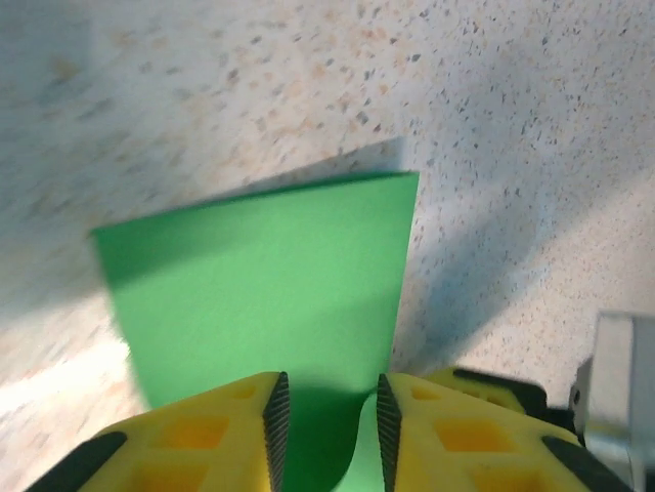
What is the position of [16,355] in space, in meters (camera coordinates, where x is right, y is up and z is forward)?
(-0.074, -0.026, 0.094)

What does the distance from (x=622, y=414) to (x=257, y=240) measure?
10.7 cm

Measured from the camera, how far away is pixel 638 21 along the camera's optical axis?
0.209 meters

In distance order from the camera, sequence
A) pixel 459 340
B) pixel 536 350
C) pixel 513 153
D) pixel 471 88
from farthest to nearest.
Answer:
pixel 536 350, pixel 459 340, pixel 513 153, pixel 471 88

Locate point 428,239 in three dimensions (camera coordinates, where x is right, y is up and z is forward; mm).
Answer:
(43, 3, 171)

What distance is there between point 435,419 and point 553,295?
25.4cm

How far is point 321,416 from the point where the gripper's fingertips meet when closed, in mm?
86

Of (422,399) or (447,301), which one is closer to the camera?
(422,399)

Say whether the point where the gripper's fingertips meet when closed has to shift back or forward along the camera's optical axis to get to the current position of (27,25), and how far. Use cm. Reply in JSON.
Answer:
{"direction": "back", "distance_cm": 1.8}

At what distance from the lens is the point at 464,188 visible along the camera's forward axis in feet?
0.566

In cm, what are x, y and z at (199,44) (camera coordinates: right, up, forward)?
(-3.0, 4.7, 9.3)

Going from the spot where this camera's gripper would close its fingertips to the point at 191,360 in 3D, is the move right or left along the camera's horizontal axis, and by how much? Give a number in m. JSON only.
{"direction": "left", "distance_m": 0.043}

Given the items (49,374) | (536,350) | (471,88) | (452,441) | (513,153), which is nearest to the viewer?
(452,441)

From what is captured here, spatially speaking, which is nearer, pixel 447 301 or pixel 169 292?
pixel 169 292

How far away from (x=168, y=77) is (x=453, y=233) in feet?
0.439

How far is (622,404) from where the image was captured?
0.329 feet

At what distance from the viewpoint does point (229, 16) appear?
94 millimetres

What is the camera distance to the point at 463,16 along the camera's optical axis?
0.137 metres

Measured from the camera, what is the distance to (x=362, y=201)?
0.139m

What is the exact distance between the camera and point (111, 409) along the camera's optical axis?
113mm

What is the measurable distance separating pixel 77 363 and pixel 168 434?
0.054 meters

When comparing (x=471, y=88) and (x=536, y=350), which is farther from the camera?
(x=536, y=350)

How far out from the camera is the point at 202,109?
0.323ft

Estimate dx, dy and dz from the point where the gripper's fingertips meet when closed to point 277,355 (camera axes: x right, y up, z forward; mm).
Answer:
(-19, -5, 50)

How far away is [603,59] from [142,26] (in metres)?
0.223

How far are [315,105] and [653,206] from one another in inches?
14.41

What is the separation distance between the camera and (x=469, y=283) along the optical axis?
0.205 meters
